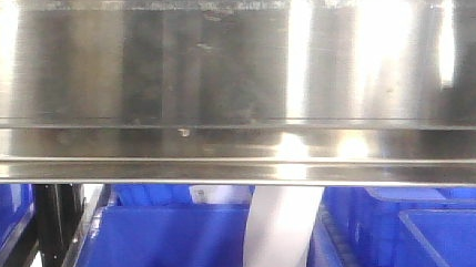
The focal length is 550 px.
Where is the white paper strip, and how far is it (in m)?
(282, 219), 0.842 m
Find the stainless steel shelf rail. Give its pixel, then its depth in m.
(355, 85), 0.265 m
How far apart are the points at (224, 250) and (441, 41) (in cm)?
68.3
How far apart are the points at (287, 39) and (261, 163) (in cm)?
7.9
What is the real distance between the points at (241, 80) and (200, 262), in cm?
68.6
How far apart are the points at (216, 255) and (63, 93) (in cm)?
67.7
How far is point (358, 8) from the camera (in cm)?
25.7
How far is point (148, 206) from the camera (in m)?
0.923
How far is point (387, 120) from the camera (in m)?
0.270
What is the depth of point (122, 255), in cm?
90.8
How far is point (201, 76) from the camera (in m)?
0.267
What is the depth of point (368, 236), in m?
0.994
